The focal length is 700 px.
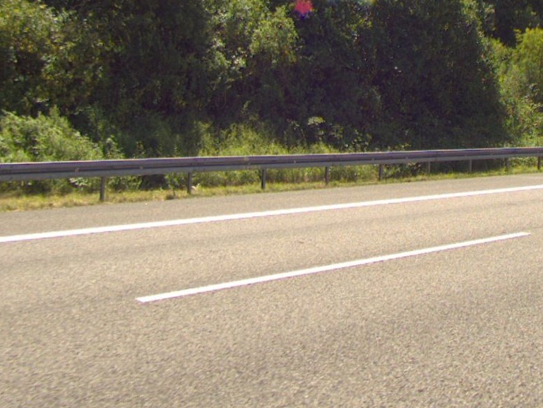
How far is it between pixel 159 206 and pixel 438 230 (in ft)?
16.9

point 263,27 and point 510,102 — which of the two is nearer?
point 263,27

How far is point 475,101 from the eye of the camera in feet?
92.1

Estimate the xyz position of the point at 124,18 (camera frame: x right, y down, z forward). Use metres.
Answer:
(-3.97, -4.81, 18.71)

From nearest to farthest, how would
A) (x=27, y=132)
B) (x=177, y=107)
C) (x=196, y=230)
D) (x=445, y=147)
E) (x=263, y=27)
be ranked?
(x=196, y=230)
(x=27, y=132)
(x=177, y=107)
(x=263, y=27)
(x=445, y=147)

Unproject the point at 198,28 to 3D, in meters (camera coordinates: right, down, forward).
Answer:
(-2.18, -4.99, 20.51)

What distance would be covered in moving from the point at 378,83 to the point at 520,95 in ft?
24.1

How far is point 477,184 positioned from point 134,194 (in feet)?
26.2

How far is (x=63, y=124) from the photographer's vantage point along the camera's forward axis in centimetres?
1638

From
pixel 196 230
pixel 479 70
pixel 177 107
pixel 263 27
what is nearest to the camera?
pixel 196 230

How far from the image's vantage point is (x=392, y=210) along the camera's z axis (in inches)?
460

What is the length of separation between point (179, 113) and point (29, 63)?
4.06m

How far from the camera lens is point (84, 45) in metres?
18.5

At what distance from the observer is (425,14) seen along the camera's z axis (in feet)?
78.1

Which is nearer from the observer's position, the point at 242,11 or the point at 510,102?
the point at 242,11

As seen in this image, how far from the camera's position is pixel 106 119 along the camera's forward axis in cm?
1867

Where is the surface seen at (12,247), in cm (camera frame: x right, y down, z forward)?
(-302, 47, 844)

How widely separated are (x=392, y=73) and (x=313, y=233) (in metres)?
18.7

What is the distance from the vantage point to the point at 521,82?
1310 inches

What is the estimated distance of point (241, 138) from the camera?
19.7 metres

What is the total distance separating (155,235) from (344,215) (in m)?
3.36

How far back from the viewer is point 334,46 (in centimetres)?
2318

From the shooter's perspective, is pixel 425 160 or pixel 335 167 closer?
pixel 335 167
